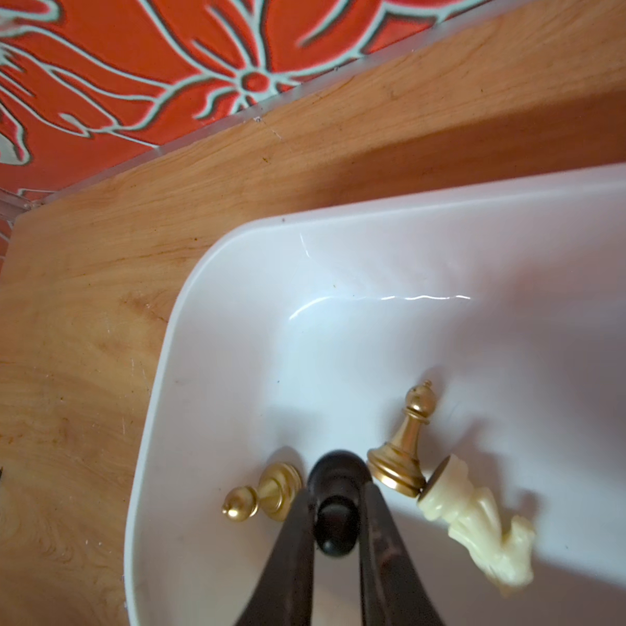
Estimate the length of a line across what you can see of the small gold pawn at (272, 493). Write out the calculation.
True span ~ 3.7 cm
Endpoints: (233, 520), (300, 476)
Span in the image = sqrt((300 - 233)**2 + (520 - 476)**2) = 80 px
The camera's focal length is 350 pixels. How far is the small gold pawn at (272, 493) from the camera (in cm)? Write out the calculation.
Distance = focal length * true span / span in the image = 350 * 3.7 / 80 = 16.2 cm
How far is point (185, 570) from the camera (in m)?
0.15
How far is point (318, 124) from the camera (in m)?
0.24
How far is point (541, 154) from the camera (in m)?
0.16
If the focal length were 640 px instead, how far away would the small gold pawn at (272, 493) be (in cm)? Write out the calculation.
Distance = focal length * true span / span in the image = 640 * 3.7 / 80 = 29.6 cm
